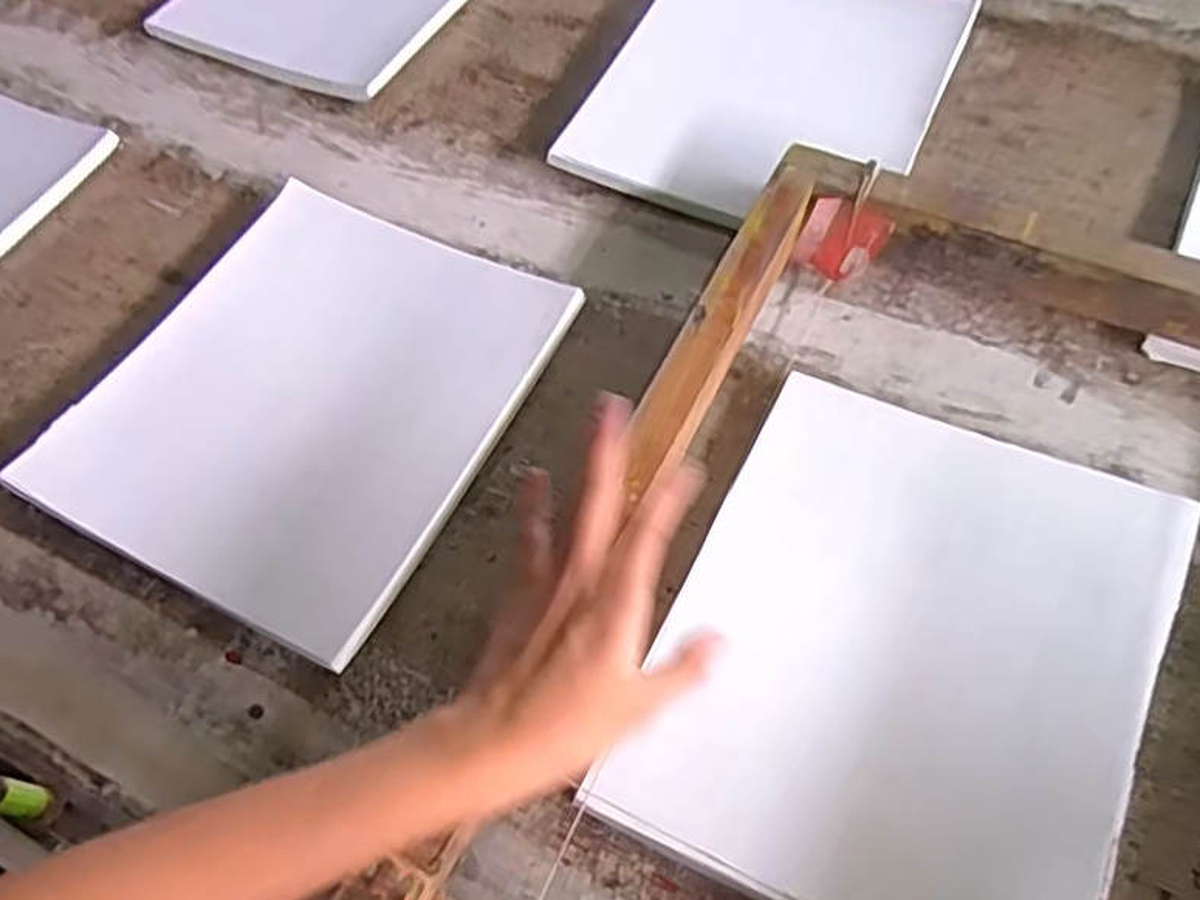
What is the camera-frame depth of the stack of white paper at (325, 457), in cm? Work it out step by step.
Edge pixels: (395, 224), (165, 578)
Real span across the view ≈ 25.6 cm
Span in the image = sqrt((395 - 165)^2 + (578 - 224)^2) = 422 px
Focal length ≈ 910 px
Distance from the camera = focal length * real span / span in the image = 910 * 25.6 / 422 = 55.2 cm
